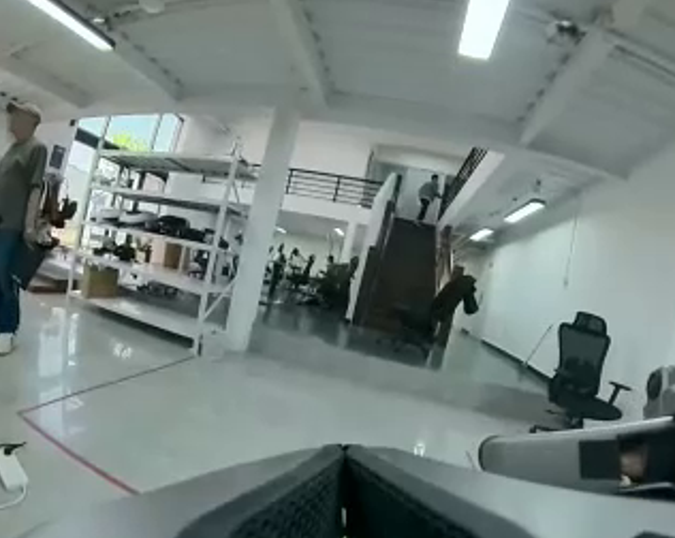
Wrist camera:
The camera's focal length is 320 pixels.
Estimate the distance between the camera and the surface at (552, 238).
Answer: 4.19 m
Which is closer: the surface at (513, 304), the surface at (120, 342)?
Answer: the surface at (120, 342)
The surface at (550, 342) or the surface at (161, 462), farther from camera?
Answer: the surface at (550, 342)
